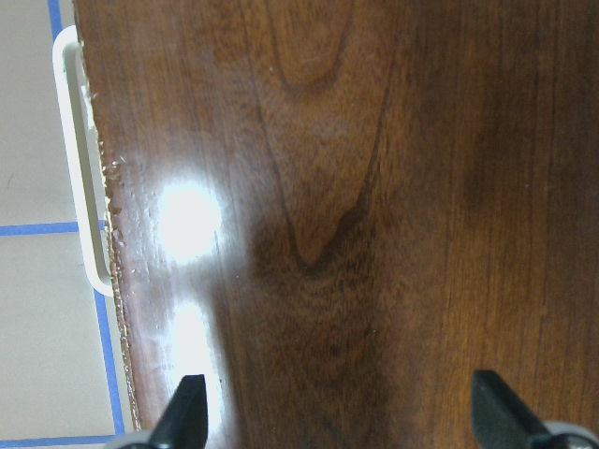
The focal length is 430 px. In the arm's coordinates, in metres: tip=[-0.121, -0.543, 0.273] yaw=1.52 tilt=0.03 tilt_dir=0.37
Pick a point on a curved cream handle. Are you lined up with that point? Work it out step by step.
Curved cream handle: pixel (65, 49)
Going straight down, the gripper lands at: (324, 316)
Error right in the picture ≈ -0.148 m
Error up in the picture ≈ 0.151 m
Picture right, in the arm's axes = (cos(yaw), sin(yaw)) = (cos(1.52), sin(1.52)) = (0.051, 0.999)
Picture up, in the arm's axes = (-sin(yaw), cos(yaw)) = (-0.999, 0.051)
Move = error right × picture right + error up × picture up = -0.148 × (0.051, 0.999) + 0.151 × (-0.999, 0.051) = (-0.158, -0.140) m
Goal = tip + move = (-0.121, -0.543) + (-0.158, -0.140) = (-0.279, -0.683) m
Length of the move = √((-0.158)² + (-0.140)²) = 0.211 m
Lined up (within 0.02 m)? 0.211 ≥ 0.02, so no
